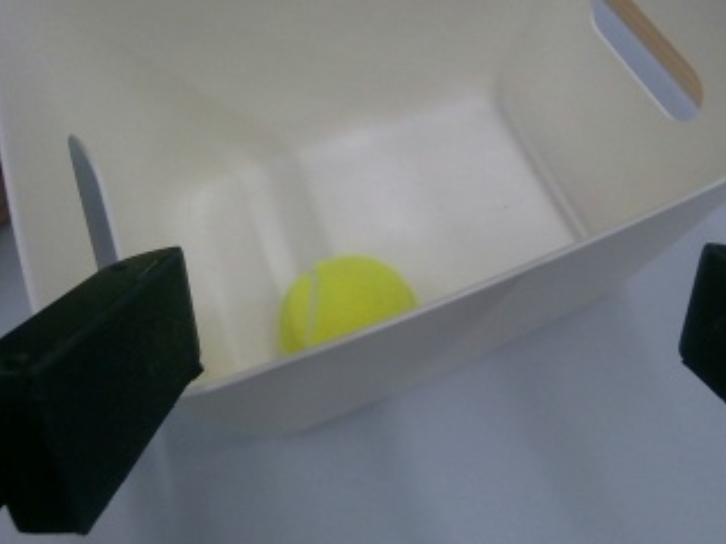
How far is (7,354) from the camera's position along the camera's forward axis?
5.6 centimetres

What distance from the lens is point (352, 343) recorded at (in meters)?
0.12

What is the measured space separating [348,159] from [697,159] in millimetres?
196

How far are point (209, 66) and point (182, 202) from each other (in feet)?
0.26

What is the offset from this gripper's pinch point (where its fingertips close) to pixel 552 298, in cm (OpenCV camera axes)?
(5.8, 0.4, 8.0)

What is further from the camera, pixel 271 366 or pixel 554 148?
pixel 554 148

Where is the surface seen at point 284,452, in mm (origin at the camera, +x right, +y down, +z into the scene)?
(-39, 91, 252)

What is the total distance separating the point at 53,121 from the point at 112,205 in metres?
0.04

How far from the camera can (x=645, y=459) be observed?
0.798 ft

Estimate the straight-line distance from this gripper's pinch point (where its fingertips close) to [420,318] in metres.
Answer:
0.02

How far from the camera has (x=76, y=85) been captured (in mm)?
212

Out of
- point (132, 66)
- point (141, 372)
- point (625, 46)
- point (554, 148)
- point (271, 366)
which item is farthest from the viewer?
point (625, 46)

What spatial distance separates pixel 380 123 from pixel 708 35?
0.610ft

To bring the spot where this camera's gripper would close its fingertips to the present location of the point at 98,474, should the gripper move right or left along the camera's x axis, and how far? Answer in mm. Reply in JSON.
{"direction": "left", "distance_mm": 51}

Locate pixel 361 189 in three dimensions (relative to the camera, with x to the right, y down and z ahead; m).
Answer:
(0.000, -0.052, 0.312)

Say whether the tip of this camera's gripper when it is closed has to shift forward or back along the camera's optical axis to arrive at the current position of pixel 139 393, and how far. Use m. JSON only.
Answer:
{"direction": "back", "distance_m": 0.041}

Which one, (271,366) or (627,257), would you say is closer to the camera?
(271,366)

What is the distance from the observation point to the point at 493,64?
0.32 meters

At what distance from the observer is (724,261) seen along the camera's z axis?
74 millimetres

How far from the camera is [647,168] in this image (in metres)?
0.24

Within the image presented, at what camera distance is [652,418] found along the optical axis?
0.25 m

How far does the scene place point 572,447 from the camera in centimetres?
24.7

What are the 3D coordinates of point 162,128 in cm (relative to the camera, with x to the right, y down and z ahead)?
(-10.3, -7.5, 26.3)

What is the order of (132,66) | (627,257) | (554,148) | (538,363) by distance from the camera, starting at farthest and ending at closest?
1. (554,148)
2. (538,363)
3. (132,66)
4. (627,257)

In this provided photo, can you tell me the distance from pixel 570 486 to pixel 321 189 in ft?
0.72

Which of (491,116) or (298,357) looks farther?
(491,116)

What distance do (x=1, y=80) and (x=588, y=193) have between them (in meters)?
0.28
